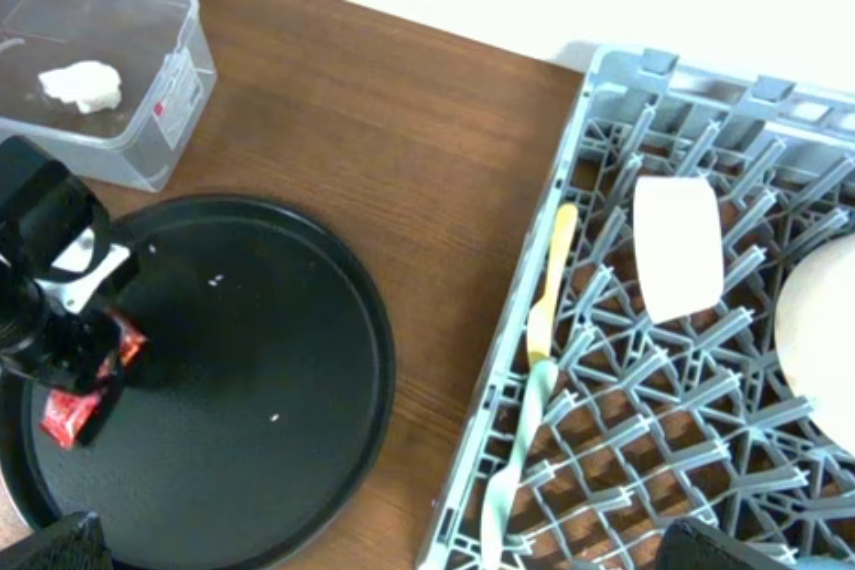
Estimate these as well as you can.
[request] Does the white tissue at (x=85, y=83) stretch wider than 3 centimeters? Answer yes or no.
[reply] yes
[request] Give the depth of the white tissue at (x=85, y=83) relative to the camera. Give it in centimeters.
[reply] It's about 62 centimeters away.
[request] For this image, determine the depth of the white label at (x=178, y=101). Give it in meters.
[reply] The depth is 0.58 meters.
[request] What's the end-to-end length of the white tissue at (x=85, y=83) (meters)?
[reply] around 0.08 meters
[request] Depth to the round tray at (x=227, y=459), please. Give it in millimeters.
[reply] It's 517 millimeters away.
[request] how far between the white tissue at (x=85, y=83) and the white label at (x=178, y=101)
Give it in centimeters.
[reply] Around 12 centimeters, point to point.
